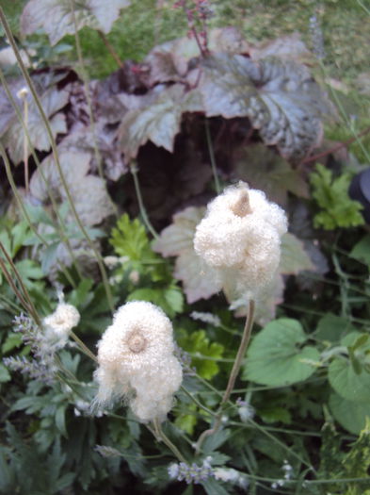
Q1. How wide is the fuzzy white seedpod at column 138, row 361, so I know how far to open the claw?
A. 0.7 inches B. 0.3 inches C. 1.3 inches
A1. C

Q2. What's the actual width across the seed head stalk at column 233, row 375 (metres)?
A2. 0.003 metres

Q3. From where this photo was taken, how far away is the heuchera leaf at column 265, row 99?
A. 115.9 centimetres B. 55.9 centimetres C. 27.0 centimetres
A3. B

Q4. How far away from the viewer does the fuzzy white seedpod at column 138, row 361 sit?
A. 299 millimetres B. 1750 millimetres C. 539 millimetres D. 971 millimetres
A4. A

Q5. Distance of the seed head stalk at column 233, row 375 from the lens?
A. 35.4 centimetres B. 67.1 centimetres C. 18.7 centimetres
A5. A

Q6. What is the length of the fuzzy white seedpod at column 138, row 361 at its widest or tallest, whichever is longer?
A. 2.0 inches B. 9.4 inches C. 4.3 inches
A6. A

